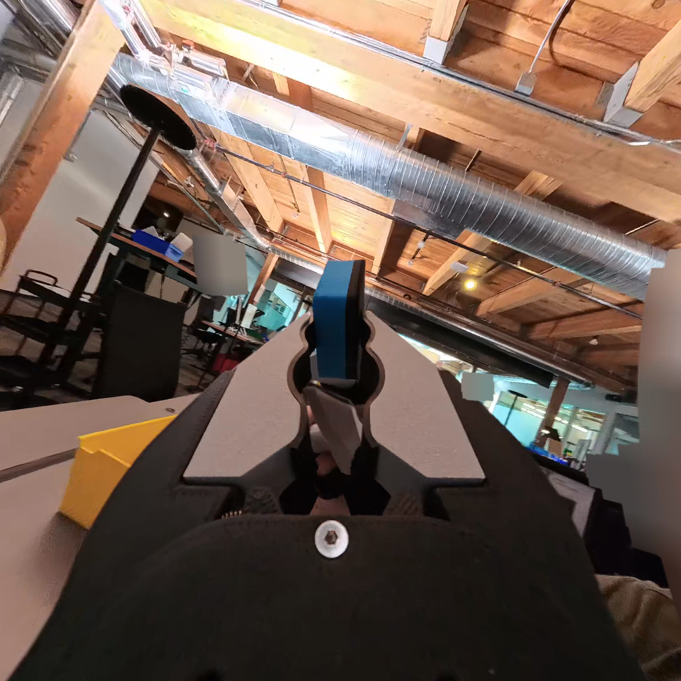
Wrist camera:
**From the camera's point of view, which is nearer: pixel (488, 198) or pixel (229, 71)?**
pixel (488, 198)

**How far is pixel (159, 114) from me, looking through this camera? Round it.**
About 5 ft from the camera.

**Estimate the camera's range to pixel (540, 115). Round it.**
6 ft, roughly.

